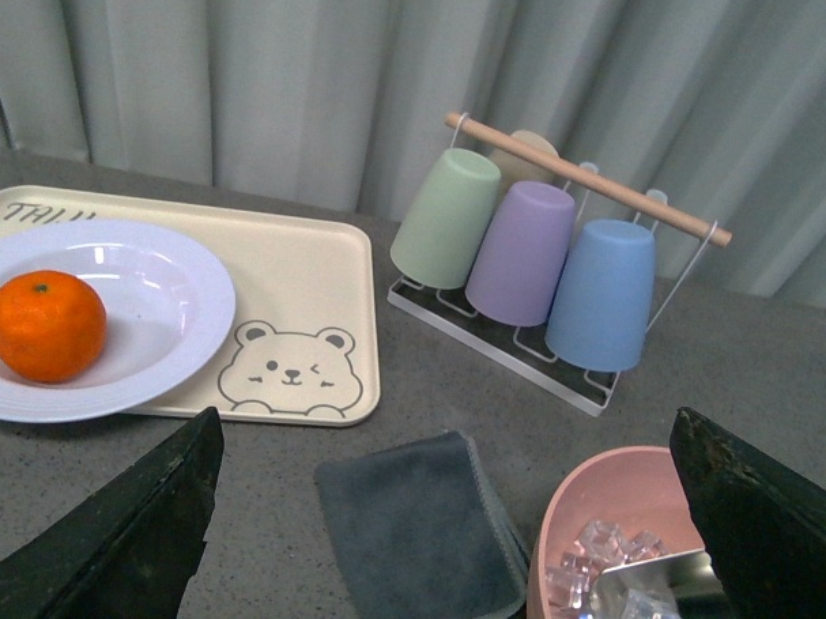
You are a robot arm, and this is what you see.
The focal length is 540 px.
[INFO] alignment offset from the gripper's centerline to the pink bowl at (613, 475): 13.0 centimeters right, 19.4 centimeters down
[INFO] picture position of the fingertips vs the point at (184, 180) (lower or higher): lower
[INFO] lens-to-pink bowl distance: 33.6 centimeters
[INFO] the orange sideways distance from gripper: 23.8 centimeters left
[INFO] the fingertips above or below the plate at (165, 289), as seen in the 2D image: below
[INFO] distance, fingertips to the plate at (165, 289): 43.2 centimeters
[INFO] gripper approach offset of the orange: 22.2 centimeters
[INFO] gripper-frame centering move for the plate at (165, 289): 20.9 centimeters left, 16.2 centimeters down
